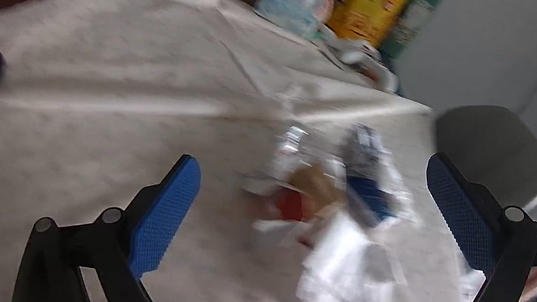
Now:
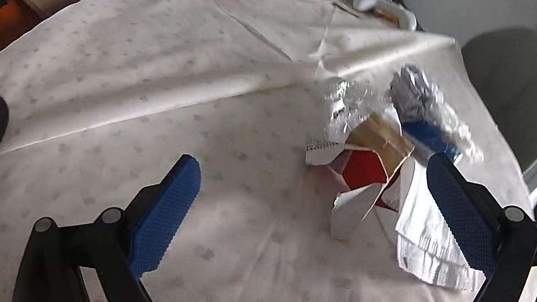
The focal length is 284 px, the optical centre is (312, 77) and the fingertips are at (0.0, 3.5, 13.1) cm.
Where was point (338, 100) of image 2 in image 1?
[284, 141]
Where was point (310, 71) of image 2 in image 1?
[274, 110]
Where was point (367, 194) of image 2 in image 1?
[291, 229]
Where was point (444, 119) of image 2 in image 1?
[384, 181]
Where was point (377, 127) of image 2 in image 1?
[312, 174]
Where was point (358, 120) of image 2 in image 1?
[302, 164]
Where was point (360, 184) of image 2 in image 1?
[286, 219]
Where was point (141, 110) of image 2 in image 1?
[117, 105]
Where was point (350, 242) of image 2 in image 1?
[268, 266]
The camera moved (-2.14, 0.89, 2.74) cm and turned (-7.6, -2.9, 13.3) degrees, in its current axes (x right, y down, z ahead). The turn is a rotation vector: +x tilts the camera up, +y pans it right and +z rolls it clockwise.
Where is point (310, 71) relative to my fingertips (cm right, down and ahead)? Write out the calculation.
In image 1: (274, 110)
Lens distortion: small
Corrected for the turn = (274, 110) rotated by (7.6, 2.9, -13.3) degrees = (293, 79)
Parallax in x = 293 - 310 = -17 px
Pixels from centre = 293 - 312 = -19 px
Depth = (focal length × move right - pixels from centre × move ahead) / parallax = (284 × (-2.14) - (-19) × 2.74) / (-17) = (-607.76 - (-52.06)) / (-17) = -555.7 / (-17) = 32.7 cm
Right of the camera = (x - centre x) × depth / focal length = (310 - 312) × 32.7 / 284 = -0.2 cm
Down from the camera = (y - centre y) × depth / focal length = (71 - 77) × 32.7 / 284 = -0.7 cm
Offset = (right, down, depth) - fingertips = (-0.2, -0.7, 32.7) - (0.0, 3.5, 13.1) = (-0.2, -4.2, 19.6) cm
Between the fingers? no
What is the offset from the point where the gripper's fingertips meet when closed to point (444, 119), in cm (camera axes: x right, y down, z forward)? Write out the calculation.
In image 1: (384, 181)
Lens distortion: too large to triangulate
Estimated depth ≈ 26.2 cm
Right of the camera ≈ 13.3 cm
Down from the camera ≈ 4.2 cm
Offset = (right, down, depth) - fingertips = (13.3, 4.2, 26.2) - (0.0, 3.5, 13.1) = (13.3, 0.7, 13.1) cm
Between the fingers? no
